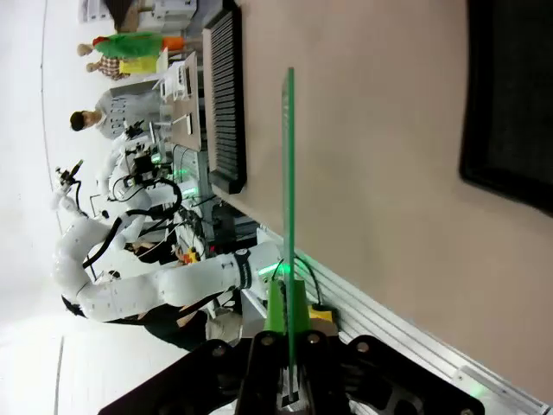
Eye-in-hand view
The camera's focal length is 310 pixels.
i need the depth for the point at x=247, y=188
A: 1.46 m
B: 0.77 m
B: 0.77 m

How far is the point at x=58, y=53 located from the point at x=247, y=188?
A: 5.18 m
B: 3.44 m
A: 5.18 m

What depth does the camera see the black tray at x=510, y=105 at?
A: 0.13 m
B: 0.19 m
C: 0.09 m
B: 0.19 m

does the point at x=526, y=78 sit closer to the lens than the point at x=58, y=53 does
A: Yes
B: No
A: Yes

Depth to the point at x=151, y=41, please.
A: 2.07 m
B: 8.74 m
C: 3.35 m
D: 5.41 m
C: 3.35 m

For this image, determine the depth of the point at x=185, y=18.
A: 2.08 m
B: 4.34 m
C: 1.00 m
D: 9.06 m
B: 4.34 m

